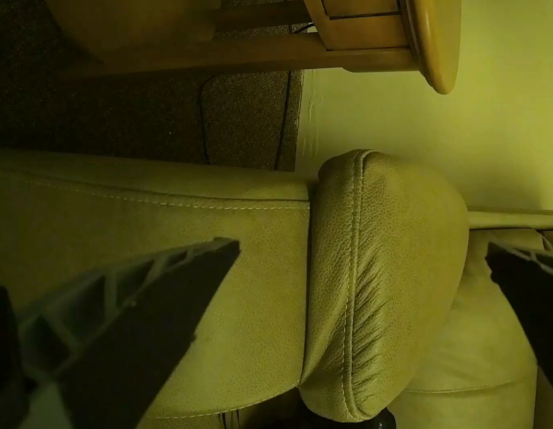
Depth check: is the point at (x=181, y=30) in front of the point at (x=211, y=137) from the camera's point of view?
yep

between the point at (x=200, y=234) and the point at (x=401, y=21) which is further from camera
point at (x=401, y=21)

What's the length of the vector from the point at (x=200, y=234) to the point at (x=181, y=30)? Report lengths in mm. Just the number.
638

What's the spatial distance between the point at (x=285, y=51) and the point at (x=186, y=391)? Report lengths in mm. Just the number.
366

At what distance from the camera does the point at (x=186, y=391) appear? Report lengths in mm. Just the number.
232

Need depth of the point at (x=422, y=235) from the camera. Report lengths in mm. Just the number.
288

